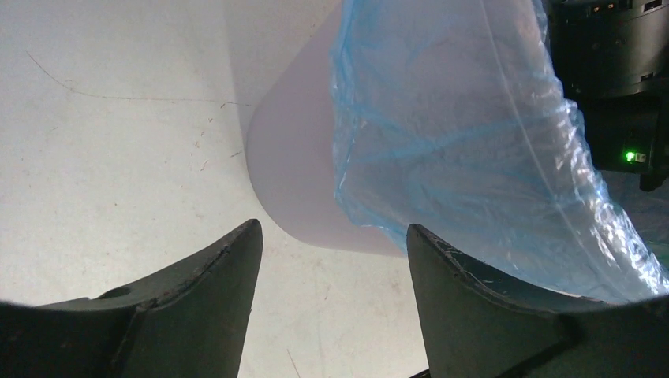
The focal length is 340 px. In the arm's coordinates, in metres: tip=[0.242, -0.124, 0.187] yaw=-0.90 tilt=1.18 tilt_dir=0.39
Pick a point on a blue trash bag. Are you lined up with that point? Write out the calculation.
Blue trash bag: pixel (519, 216)
Going straight down, the gripper lands at: (219, 246)
Offset right in the image ≈ 0.028 m
Offset up in the image ≈ 0.001 m
Image right, in the arm's axes = (cos(yaw), sin(yaw)) = (cos(-0.90), sin(-0.90)) = (0.622, -0.783)
Image up, in the arm's axes = (-sin(yaw), cos(yaw)) = (0.783, 0.622)
Move = offset right * image right + offset up * image up = 0.028 * (0.622, -0.783) + 0.001 * (0.783, 0.622) = (0.018, -0.021) m
Goal = tip + move = (0.242, -0.124) + (0.018, -0.021) = (0.260, -0.145) m
Distance to move = sqrt(0.018^2 + (-0.021)^2) = 0.028 m
Lined up (within 0.02 m)? 0.028 >= 0.02, so no
